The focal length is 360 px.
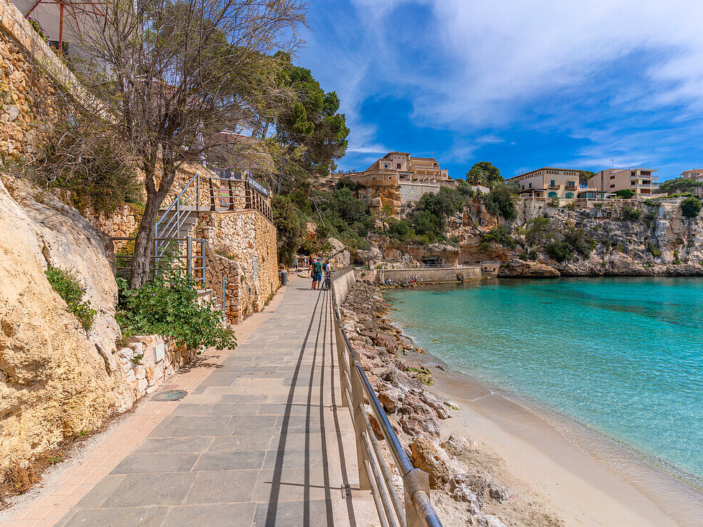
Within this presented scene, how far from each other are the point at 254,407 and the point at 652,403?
39.6 feet

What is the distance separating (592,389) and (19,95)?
15.8m

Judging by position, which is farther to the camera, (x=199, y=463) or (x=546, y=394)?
(x=546, y=394)

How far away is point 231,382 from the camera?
6.18 meters

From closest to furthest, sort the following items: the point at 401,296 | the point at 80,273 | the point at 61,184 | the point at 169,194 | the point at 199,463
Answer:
1. the point at 199,463
2. the point at 80,273
3. the point at 61,184
4. the point at 169,194
5. the point at 401,296

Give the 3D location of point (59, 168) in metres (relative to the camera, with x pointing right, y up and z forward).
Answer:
(-4.86, 1.58, 5.93)

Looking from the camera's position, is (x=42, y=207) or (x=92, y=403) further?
(x=42, y=207)

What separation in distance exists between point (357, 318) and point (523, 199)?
2122 inches

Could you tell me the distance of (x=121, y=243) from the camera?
356 inches

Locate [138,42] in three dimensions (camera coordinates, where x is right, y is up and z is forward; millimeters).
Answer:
(-3733, 3879, 6239)

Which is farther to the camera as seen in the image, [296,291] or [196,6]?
[296,291]

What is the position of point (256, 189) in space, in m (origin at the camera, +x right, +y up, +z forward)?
(-4.65, 3.61, 17.47)

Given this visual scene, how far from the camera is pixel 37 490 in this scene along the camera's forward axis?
3.08 meters

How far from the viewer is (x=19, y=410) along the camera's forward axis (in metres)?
3.19

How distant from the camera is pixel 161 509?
2.93 metres

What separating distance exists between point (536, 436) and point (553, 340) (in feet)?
36.7

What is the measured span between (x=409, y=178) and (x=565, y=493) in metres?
57.4

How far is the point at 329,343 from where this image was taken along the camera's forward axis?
903 cm

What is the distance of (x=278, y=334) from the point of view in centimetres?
994

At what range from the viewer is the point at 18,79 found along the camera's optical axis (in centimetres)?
565

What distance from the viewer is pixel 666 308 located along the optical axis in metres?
29.6

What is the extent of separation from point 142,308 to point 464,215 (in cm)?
5607

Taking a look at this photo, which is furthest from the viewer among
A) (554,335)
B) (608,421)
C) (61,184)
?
(554,335)
